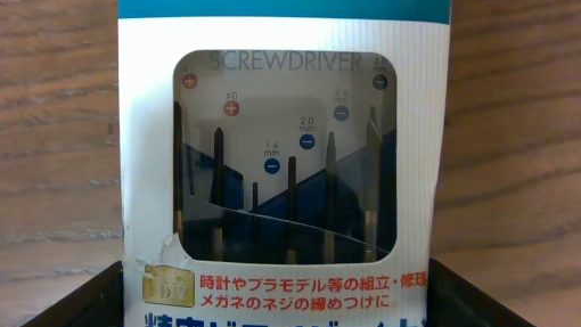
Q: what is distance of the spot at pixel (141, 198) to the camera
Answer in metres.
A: Roughly 0.080 metres.
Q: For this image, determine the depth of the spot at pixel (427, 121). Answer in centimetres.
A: It's 8.2 centimetres away.
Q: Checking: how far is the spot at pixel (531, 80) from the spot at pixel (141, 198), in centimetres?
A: Best guess: 11.0 centimetres.
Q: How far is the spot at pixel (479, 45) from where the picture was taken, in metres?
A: Its depth is about 0.107 metres.
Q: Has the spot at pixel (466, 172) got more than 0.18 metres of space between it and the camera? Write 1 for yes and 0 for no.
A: 0
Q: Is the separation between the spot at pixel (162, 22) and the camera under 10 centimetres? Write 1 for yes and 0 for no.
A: 1
